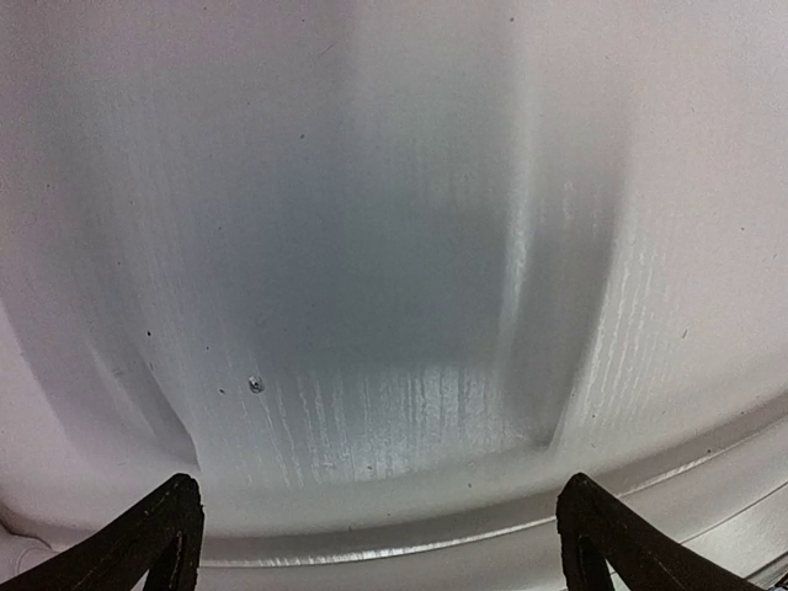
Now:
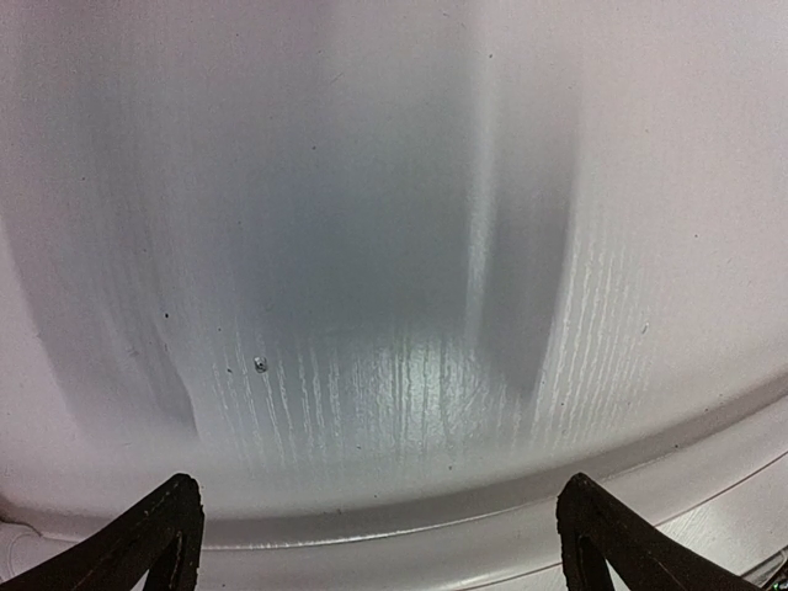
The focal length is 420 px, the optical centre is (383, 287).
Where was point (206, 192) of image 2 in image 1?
[180, 194]
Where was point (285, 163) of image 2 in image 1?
[268, 155]
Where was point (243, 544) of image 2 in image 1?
[251, 560]
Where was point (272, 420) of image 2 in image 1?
[273, 441]
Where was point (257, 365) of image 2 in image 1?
[252, 384]
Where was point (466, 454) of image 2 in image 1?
[487, 472]
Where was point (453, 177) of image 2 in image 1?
[472, 166]
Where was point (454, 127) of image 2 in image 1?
[472, 105]
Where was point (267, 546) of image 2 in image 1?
[276, 561]
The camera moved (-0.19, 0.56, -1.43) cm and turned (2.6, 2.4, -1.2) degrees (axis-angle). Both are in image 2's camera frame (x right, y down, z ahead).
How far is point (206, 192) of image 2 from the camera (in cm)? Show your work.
Same point in image 1: (180, 194)
Lens distortion: too large to triangulate
Estimated depth ≈ 8.4 cm
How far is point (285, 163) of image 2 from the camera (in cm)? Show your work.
Same point in image 1: (268, 155)
Lens distortion: too large to triangulate
Estimated depth ≈ 8.3 cm
